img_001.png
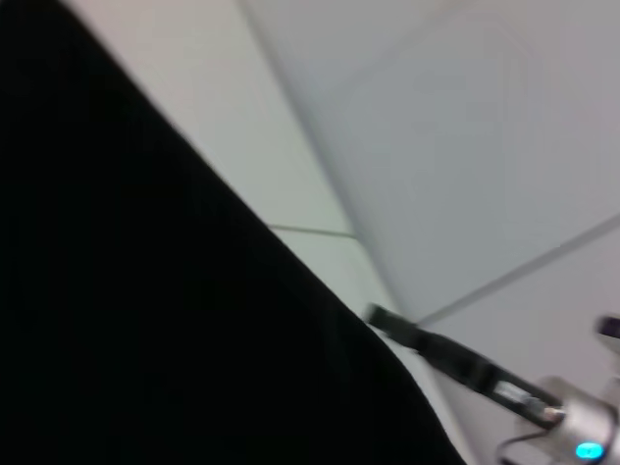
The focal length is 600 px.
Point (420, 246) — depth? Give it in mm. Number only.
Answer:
839
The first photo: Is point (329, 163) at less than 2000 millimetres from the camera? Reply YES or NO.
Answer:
YES
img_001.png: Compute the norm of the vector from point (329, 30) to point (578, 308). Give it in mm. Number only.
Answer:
521
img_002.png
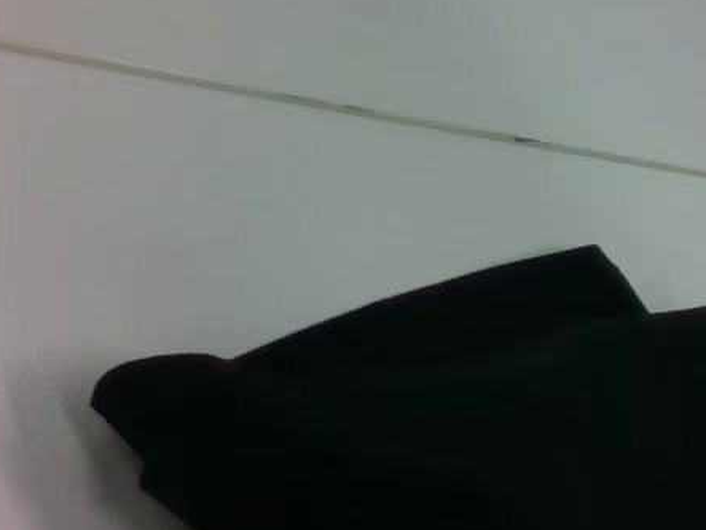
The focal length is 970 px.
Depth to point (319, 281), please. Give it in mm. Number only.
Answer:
303
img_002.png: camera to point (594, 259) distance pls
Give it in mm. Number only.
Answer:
402
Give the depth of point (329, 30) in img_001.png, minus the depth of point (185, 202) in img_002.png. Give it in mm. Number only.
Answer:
609
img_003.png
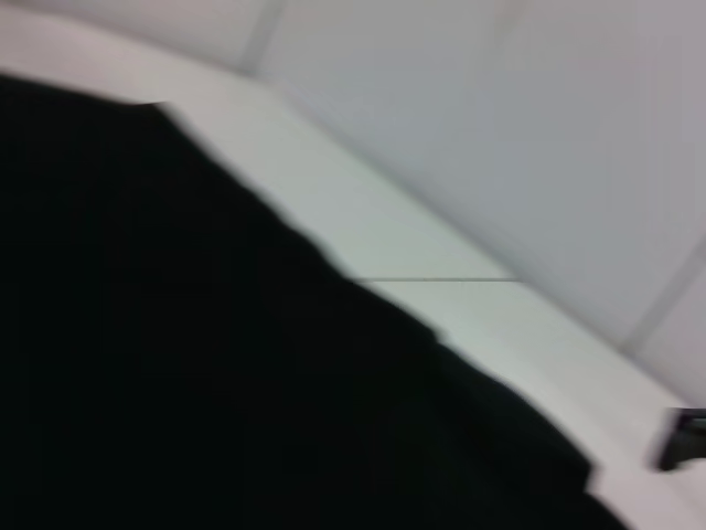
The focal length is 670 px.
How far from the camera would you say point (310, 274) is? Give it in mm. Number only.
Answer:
563
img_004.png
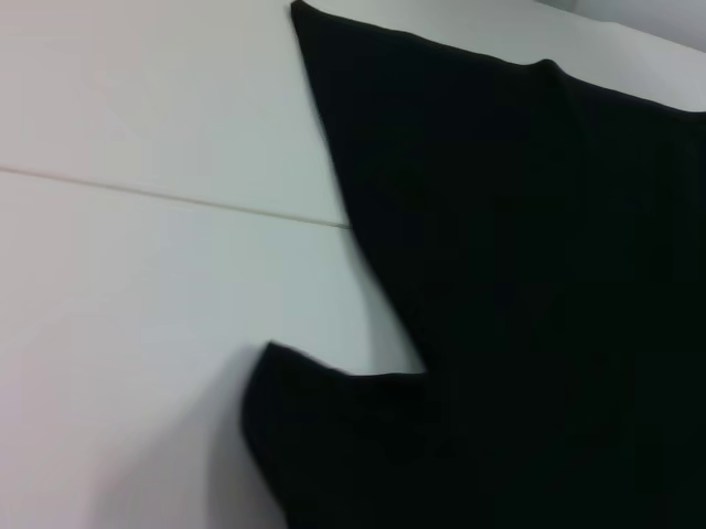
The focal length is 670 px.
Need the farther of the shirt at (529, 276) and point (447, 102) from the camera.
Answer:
point (447, 102)
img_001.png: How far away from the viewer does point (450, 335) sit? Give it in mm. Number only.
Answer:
819
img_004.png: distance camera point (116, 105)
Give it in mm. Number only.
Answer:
397
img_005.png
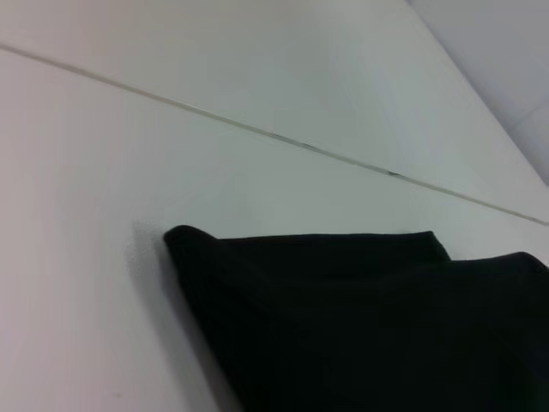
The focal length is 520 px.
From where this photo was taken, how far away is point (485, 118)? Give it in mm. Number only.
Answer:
803
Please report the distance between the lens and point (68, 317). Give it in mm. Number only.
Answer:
185
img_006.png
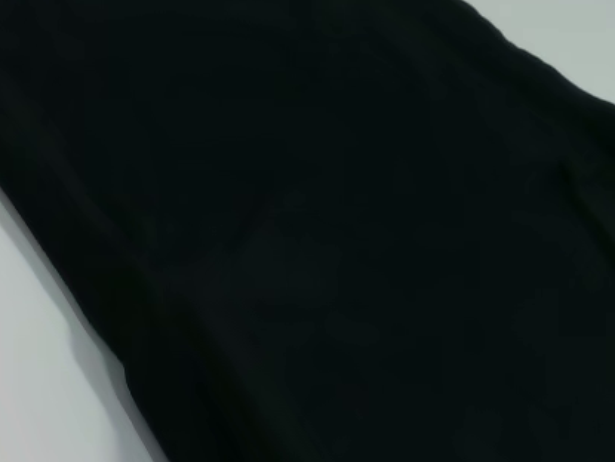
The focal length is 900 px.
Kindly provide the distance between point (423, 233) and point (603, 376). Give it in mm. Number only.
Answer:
99
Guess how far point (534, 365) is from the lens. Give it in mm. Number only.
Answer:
373
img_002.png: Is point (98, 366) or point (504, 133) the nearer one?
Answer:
point (98, 366)
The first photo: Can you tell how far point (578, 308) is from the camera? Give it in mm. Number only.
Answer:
751
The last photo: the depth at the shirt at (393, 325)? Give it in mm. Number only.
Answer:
354
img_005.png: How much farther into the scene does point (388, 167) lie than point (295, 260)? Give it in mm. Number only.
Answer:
173
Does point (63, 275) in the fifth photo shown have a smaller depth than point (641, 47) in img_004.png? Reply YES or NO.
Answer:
YES
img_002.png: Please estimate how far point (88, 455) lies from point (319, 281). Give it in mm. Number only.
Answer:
103
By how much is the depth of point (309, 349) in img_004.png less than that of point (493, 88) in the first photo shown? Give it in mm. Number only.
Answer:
480
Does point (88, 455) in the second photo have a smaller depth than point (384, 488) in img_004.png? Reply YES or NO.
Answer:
YES
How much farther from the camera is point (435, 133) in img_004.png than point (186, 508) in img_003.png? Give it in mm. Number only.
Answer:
217
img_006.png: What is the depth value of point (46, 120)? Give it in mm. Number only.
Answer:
364
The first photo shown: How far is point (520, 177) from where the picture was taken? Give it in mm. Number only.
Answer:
781
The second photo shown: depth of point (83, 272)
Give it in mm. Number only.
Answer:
252
